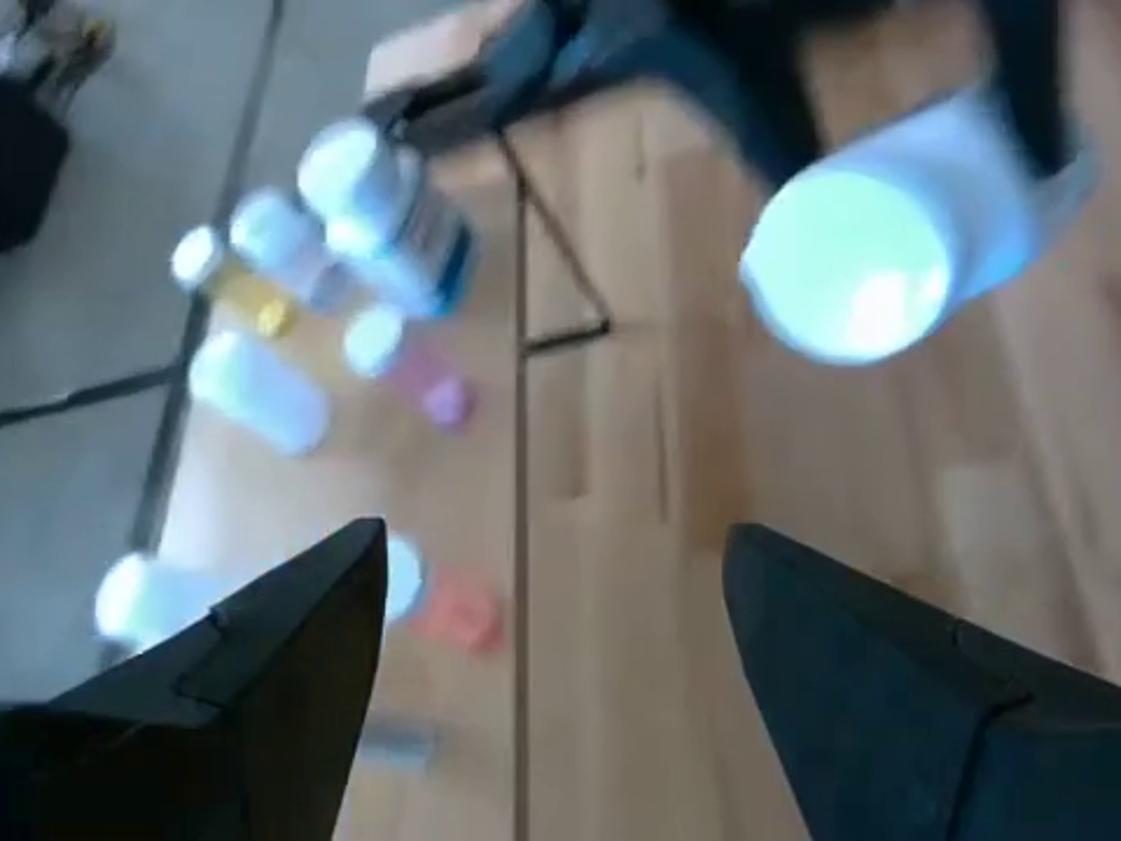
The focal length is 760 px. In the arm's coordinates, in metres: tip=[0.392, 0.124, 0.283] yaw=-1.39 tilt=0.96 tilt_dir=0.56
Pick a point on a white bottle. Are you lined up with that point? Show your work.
White bottle: pixel (246, 381)
Spot straight below the gripper: (838, 756)
Gap right in the picture ≈ -0.182 m
Gap up in the picture ≈ 0.137 m
Picture right, in the arm's axes = (cos(yaw), sin(yaw)) = (cos(-1.39), sin(-1.39)) = (0.180, -0.984)
Picture up, in the arm's axes = (-sin(yaw), cos(yaw)) = (0.984, 0.180)
Move = gap right × picture right + gap up × picture up = -0.182 × (0.180, -0.984) + 0.137 × (0.984, 0.180) = (0.102, 0.204) m
Goal = tip + move = (0.392, 0.124) + (0.102, 0.204) = (0.494, 0.328) m
Distance to move = √(0.102² + 0.204²) = 0.228 m
Lined up (within 0.02 m)? 0.228 ≥ 0.02, so no
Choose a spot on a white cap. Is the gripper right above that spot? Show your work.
White cap: pixel (374, 328)
Spot straight below the gripper: (838, 756)
Gap right in the picture ≈ -0.108 m
Gap up in the picture ≈ 0.133 m
Picture right, in the arm's axes = (cos(yaw), sin(yaw)) = (cos(-1.39), sin(-1.39)) = (0.180, -0.984)
Picture up, in the arm's axes = (-sin(yaw), cos(yaw)) = (0.984, 0.180)
Move = gap right × picture right + gap up × picture up = -0.108 × (0.180, -0.984) + 0.133 × (0.984, 0.180) = (0.111, 0.130) m
Goal = tip + move = (0.392, 0.124) + (0.111, 0.130) = (0.503, 0.254) m
Distance to move = √(0.111² + 0.130²) = 0.171 m
Lined up (within 0.02 m)? 0.171 ≥ 0.02, so no
